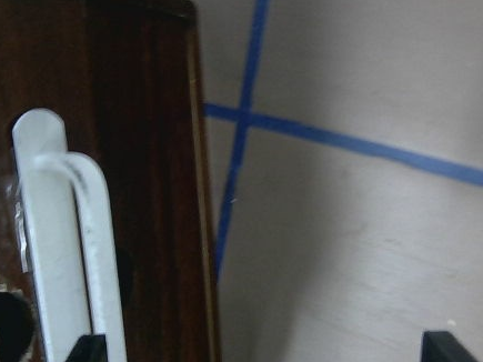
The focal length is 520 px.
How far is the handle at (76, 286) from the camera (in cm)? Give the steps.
Physical size ≈ 3.9 cm
Opposite edges: (36, 293), (117, 281)
Size in pixels = √((117 - 36)² + (293 - 281)²) = 82 px
Depth = focal length × physical size / size in pixels = 520 × 3.9 / 82 = 24.7 cm
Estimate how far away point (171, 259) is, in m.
0.353
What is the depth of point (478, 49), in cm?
28.5
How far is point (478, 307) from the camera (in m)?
0.316
